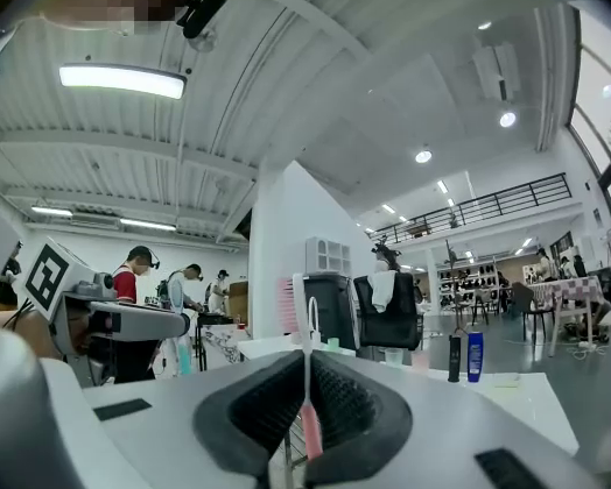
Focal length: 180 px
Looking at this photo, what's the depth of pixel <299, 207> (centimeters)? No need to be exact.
It's 310 centimeters away.
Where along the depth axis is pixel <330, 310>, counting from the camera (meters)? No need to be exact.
Depth: 1.38 meters.
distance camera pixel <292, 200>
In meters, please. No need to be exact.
The camera is 3.04 meters from pixel <292, 200>.
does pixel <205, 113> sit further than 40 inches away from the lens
yes
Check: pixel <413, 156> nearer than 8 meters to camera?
yes
